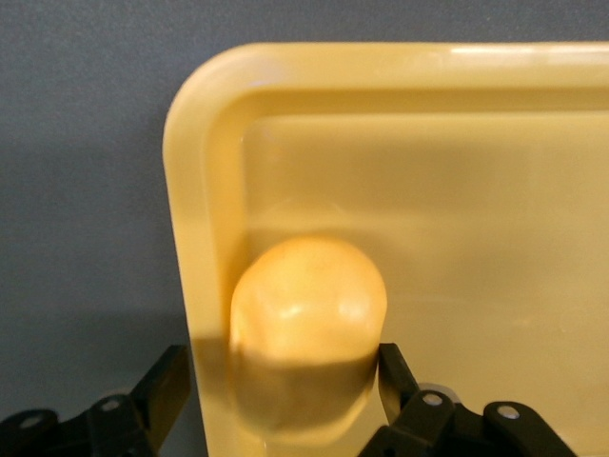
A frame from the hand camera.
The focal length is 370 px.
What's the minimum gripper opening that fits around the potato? 0.057 meters.
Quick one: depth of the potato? 0.126 meters.
